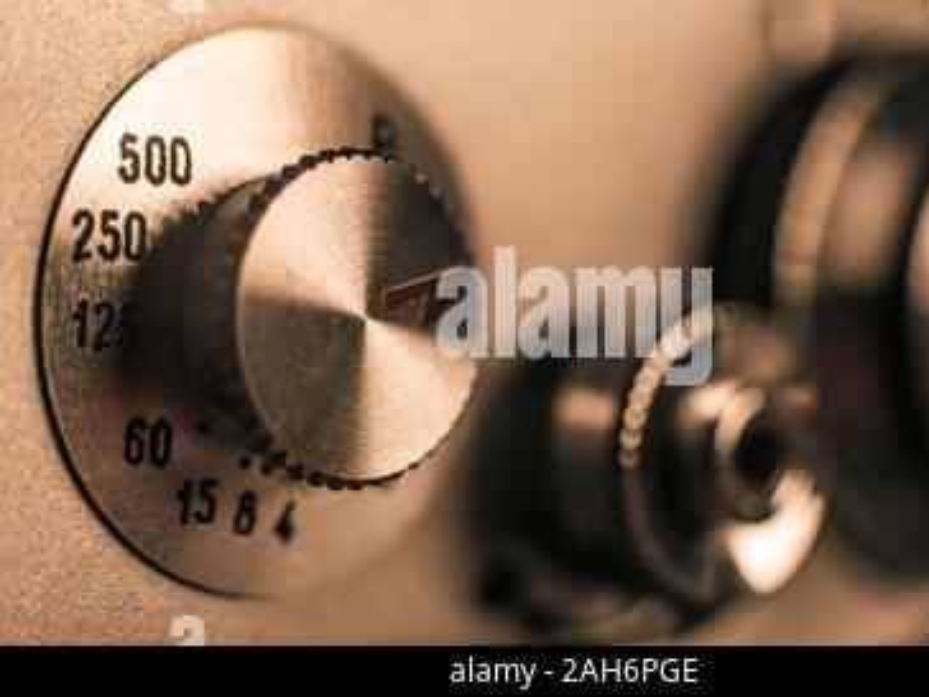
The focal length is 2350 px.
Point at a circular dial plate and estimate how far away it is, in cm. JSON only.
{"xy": [141, 289], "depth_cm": 8.3}
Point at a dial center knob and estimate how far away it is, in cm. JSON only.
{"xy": [330, 317], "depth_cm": 8.0}
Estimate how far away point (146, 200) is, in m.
0.08
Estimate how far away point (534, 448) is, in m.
0.10
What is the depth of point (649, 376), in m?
0.09
